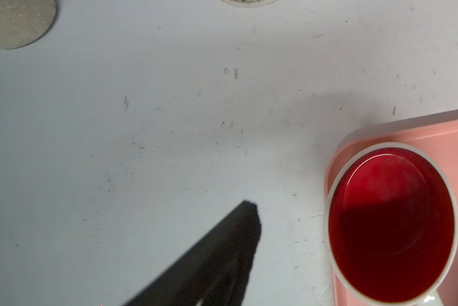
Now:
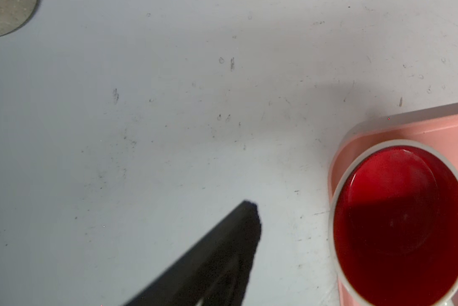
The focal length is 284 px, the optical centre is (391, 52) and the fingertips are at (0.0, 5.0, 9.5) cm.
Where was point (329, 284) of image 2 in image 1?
[324, 285]
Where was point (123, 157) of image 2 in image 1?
[131, 162]
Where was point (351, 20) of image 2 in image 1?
[348, 33]
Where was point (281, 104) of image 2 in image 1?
[281, 112]
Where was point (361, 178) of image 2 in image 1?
[356, 181]
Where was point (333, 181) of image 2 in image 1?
[329, 184]
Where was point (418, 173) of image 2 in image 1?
[410, 176]
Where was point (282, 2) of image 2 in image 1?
[284, 17]
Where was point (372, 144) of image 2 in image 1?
[366, 147]
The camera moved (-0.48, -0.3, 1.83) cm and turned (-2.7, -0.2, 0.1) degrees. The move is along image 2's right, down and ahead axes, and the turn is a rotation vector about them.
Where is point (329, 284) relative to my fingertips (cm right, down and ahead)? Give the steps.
Same point in image 1: (324, 285)
Lens distortion: small
With the camera's turn undone = (324, 285) rotated by (2.7, 0.2, -0.1) degrees = (328, 263)
Shift in y = 263 - 284 = -21 px
Pixels from centre = 263 - 52 = 211 px
Depth = (focal length · move down - pixels from centre · move ahead) / shift = (284 · (-0.3) - 211 · 1.83) / (-21) = (-85.2 - 386.13) / (-21) = -471.33 / (-21) = 22.4 cm
Right of the camera ≈ -4.9 cm
Down from the camera ≈ 17.2 cm
From the fingertips = (right, down, depth) - fingertips = (-4.9, 17.2, 22.4) - (0.0, 5.0, 9.5) = (-4.9, 12.2, 12.9) cm
Is that point where the fingertips would close? no
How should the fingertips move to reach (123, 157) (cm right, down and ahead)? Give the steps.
Same point in image 1: (131, 162)
Lens distortion: small
With the camera's turn undone = (131, 162) rotated by (2.7, 0.2, -0.1) degrees = (137, 147)
Shift in x = 137 - 123 = 14 px
Pixels from centre = 137 - 391 = -254 px
Depth = (focal length · move right - pixels from centre · move ahead) / shift = (284 · (-0.48) - (-254) · 1.83) / 14 = (-136.32 - (-464.82)) / 14 = 328.5 / 14 = 23.5 cm
Right of the camera ≈ -22.3 cm
Down from the camera ≈ 8.2 cm
From the fingertips = (right, down, depth) - fingertips = (-22.3, 8.2, 23.5) - (0.0, 5.0, 9.5) = (-22.3, 3.2, 14.0) cm
Is that point where the fingertips would close? no
